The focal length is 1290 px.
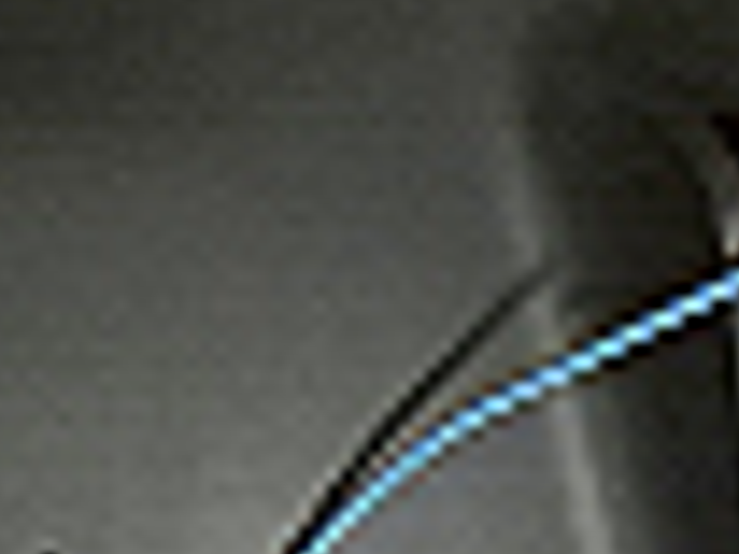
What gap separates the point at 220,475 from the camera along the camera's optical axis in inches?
12.84

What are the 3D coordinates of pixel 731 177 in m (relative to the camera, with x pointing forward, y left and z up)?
(0.311, -0.088, 0.024)

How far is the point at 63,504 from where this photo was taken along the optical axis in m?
0.318

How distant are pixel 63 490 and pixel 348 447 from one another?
71 mm

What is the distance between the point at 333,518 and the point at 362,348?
4.3 cm

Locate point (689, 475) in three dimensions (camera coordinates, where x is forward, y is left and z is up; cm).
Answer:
(34.0, -8.3, -5.1)

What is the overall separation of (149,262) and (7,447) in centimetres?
5.6

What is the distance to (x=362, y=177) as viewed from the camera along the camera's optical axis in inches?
13.03

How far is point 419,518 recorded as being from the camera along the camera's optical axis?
0.338 meters

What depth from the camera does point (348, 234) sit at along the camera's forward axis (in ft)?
1.086

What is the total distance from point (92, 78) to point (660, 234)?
151 mm

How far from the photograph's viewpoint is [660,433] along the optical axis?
1.114ft

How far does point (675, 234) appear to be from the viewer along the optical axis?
1.094 ft

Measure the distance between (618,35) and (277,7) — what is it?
92mm

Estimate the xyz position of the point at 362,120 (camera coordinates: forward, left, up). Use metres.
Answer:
(0.331, 0.002, 0.041)

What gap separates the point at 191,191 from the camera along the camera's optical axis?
323 mm

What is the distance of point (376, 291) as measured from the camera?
1.092 ft
